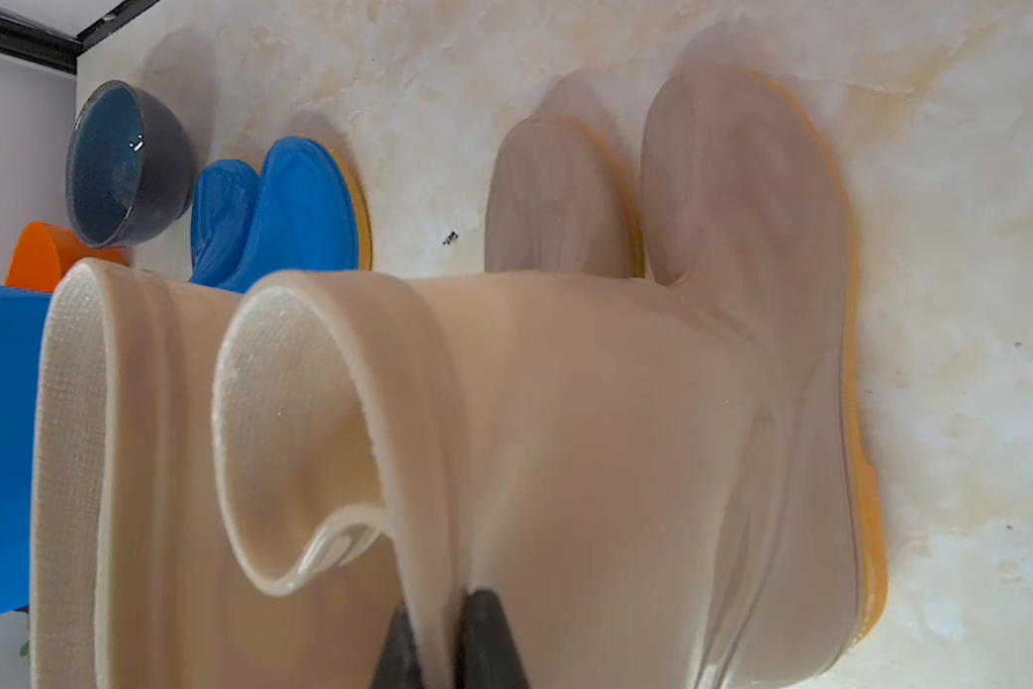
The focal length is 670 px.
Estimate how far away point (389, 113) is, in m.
0.48
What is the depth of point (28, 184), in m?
0.79
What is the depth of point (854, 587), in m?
0.28
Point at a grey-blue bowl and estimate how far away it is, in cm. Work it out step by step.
Position in the image: (149, 173)
Edge pixels: (131, 85), (131, 244)
Size in pixels = 244 − 85 = 159 px
Real size ≈ 13.5 cm
Distance from the camera = focal length × real size ÷ size in pixels = 670 × 13.5 ÷ 159 = 56.9 cm
